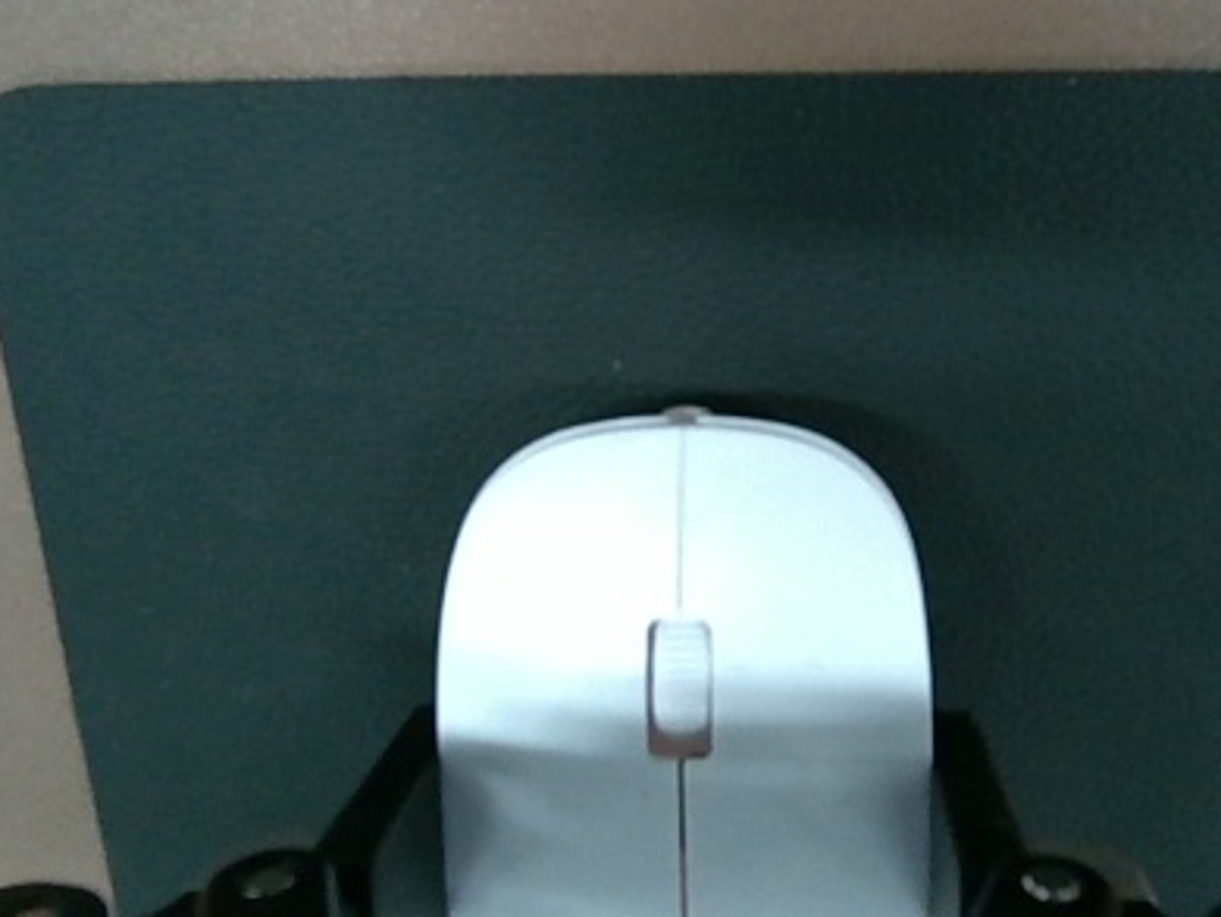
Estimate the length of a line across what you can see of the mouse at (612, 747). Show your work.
True size ≈ 5.5 cm
Edge pixels: (439, 747), (931, 747)
Size in the image = 931 - 439 = 492 px
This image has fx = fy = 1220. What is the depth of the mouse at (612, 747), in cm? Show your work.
Distance = focal length * true size / size in the image = 1220 * 5.5 / 492 = 13.6 cm
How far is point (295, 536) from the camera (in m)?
0.161
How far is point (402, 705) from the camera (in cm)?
16.8
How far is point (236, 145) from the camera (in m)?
0.146
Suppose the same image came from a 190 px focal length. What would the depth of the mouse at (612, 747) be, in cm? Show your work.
Distance = focal length * true size / size in the image = 190 * 5.5 / 492 = 2.1 cm
